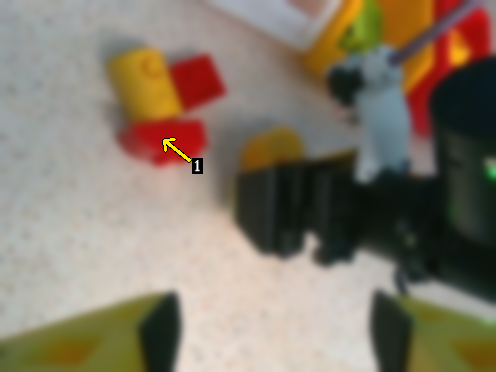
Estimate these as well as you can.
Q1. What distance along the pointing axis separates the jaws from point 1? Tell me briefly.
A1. 14.7 cm in the pointing direction.

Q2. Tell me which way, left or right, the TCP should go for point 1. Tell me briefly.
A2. I'd say left.

